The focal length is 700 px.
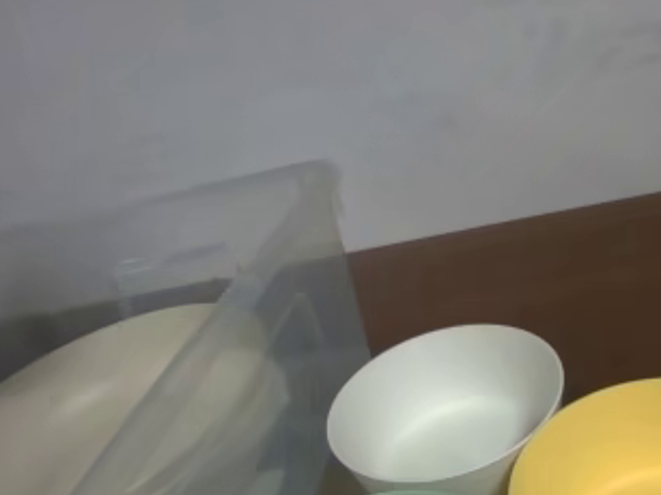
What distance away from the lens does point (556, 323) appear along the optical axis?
0.443 metres

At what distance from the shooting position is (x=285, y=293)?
365 millimetres

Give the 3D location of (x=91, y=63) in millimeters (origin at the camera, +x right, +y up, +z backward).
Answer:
(-198, 154, -649)

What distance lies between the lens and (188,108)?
64.3 centimetres

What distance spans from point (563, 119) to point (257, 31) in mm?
259

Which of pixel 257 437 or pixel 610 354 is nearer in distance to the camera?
pixel 257 437

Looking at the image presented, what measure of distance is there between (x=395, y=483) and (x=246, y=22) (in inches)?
16.67

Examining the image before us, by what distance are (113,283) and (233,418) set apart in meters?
0.217

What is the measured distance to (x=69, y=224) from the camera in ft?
1.614

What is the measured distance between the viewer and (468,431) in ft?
1.222

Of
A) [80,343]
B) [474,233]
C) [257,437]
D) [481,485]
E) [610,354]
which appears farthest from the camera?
[474,233]

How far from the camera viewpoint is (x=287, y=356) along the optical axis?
36.7 cm

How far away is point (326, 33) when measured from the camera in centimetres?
58.4

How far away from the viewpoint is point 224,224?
1.495ft

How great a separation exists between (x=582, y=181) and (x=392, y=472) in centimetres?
33.3

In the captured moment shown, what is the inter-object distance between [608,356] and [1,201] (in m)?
0.593

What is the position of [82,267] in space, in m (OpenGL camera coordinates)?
(-0.161, -0.015, -0.499)

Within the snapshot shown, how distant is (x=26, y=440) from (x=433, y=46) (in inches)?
15.78

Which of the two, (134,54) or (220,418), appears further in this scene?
(134,54)

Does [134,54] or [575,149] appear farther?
[134,54]

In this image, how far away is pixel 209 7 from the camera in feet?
1.967

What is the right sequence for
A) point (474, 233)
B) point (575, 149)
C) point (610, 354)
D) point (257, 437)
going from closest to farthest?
point (257, 437)
point (610, 354)
point (575, 149)
point (474, 233)

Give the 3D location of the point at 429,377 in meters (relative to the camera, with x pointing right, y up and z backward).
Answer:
(0.056, -0.074, -0.390)
